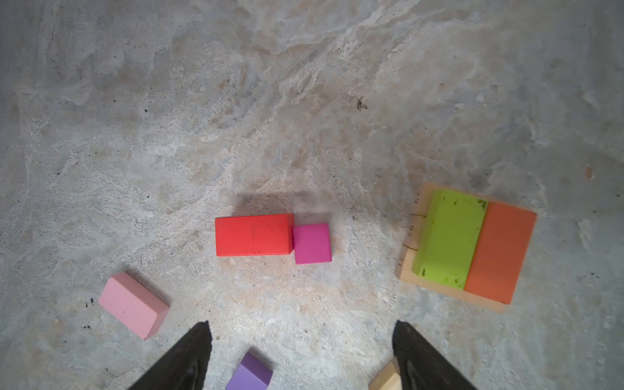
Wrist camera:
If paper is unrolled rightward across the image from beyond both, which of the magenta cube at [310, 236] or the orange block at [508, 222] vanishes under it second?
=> the orange block
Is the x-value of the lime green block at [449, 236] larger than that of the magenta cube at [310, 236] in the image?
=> yes
